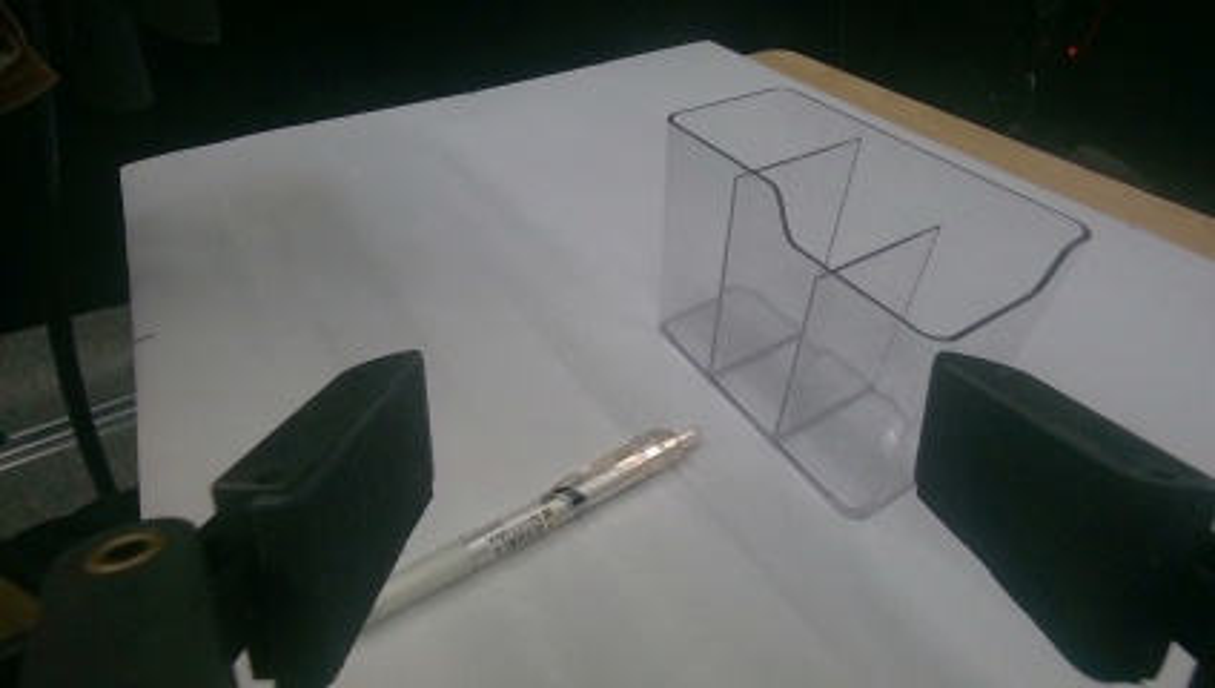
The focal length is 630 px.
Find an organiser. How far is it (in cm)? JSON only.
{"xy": [832, 227], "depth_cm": 24.9}
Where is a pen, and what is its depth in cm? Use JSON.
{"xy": [654, 448], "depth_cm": 23.5}
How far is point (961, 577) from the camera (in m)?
0.20
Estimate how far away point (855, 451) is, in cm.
20.3
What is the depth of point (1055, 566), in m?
0.07
